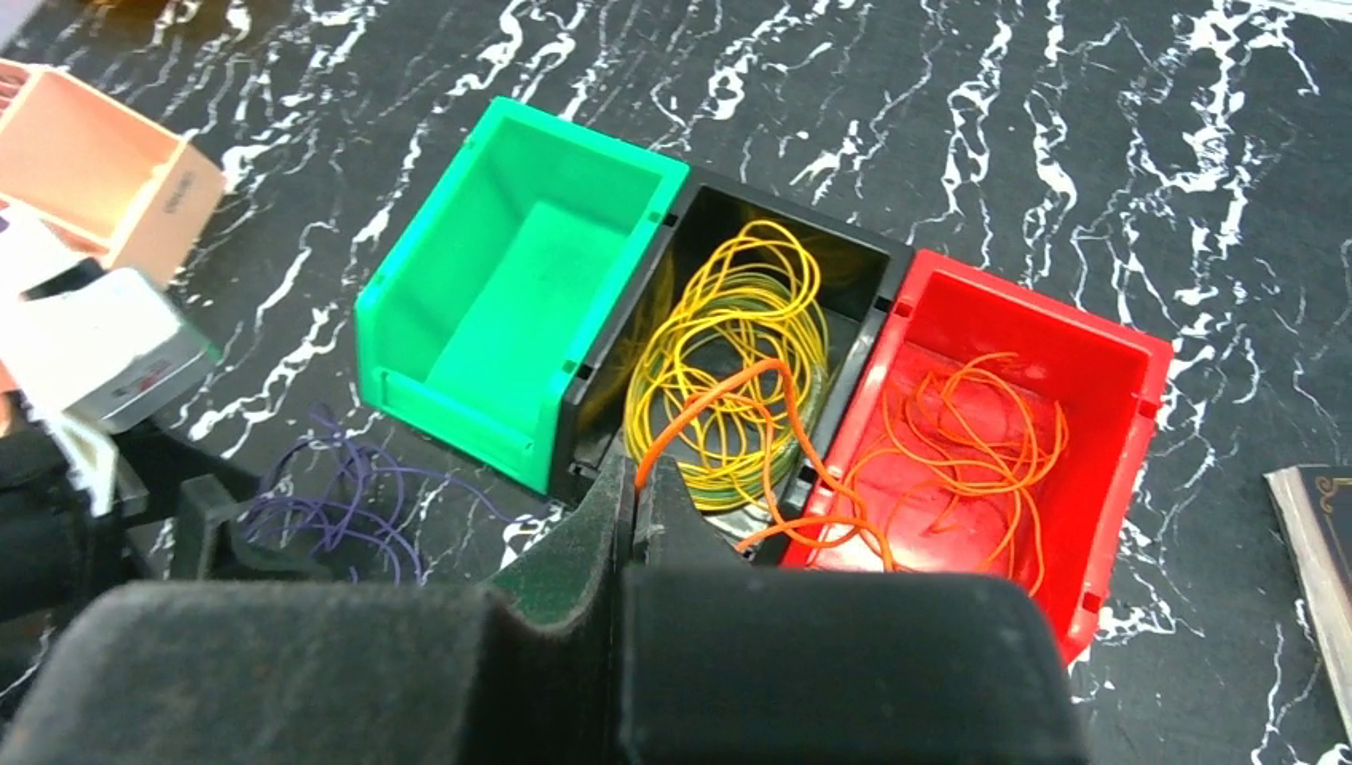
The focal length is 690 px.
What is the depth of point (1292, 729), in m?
0.32
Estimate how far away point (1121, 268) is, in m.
0.40
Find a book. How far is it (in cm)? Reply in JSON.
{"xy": [1311, 486], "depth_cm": 33.2}
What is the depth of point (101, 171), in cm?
45.0
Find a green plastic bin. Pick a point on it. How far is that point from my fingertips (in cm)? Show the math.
Where the fingertips would meet: at (640, 471), depth ≈ 14.9 cm
Green plastic bin: at (499, 279), depth ≈ 43.0 cm
Forward = object depth - fingertip depth = 43.0 - 14.9 = 28.1 cm
Right of the fingertips ≈ -10.3 cm
Down from the fingertips ≈ -8.6 cm
Straight-line distance = √(forward² + right² + down²) = √(28.1² + (-10.3)² + (-8.6)²) = 31.1 cm
